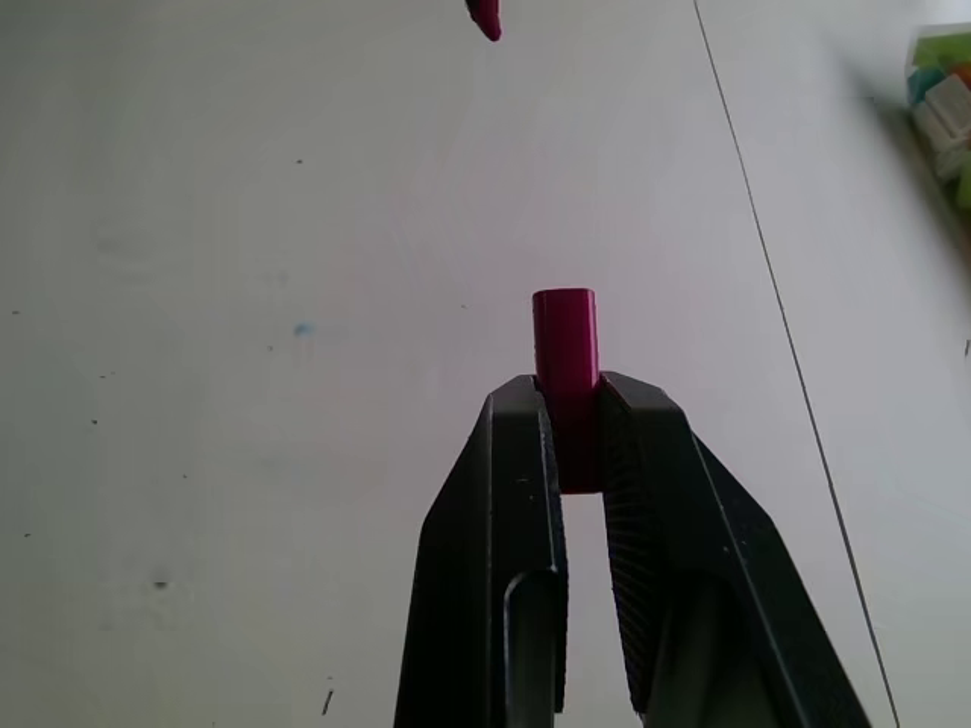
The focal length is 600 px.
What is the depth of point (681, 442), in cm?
7.3
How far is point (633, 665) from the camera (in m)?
0.070
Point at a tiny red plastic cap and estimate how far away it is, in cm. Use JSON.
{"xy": [565, 311], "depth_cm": 9.5}
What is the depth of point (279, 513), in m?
0.152
